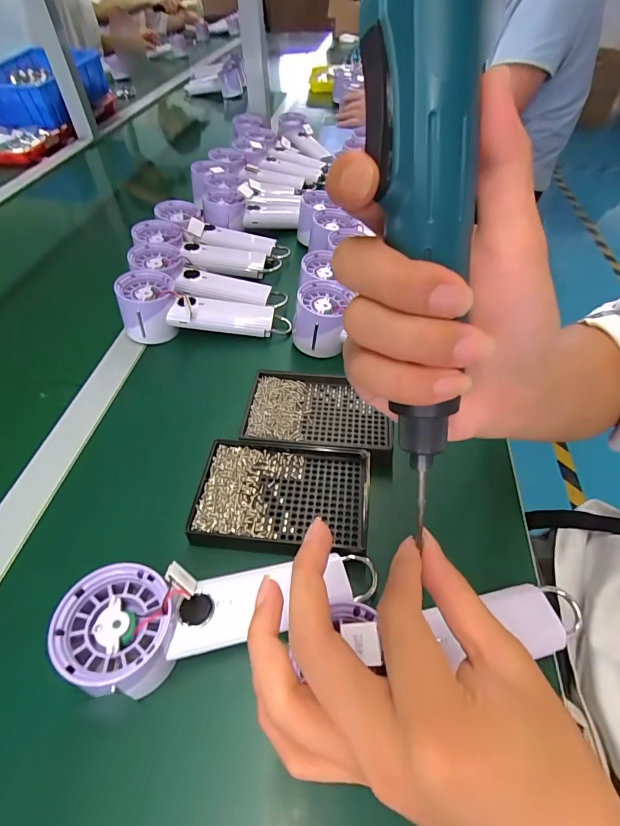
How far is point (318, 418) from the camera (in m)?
0.381
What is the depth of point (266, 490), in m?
0.324
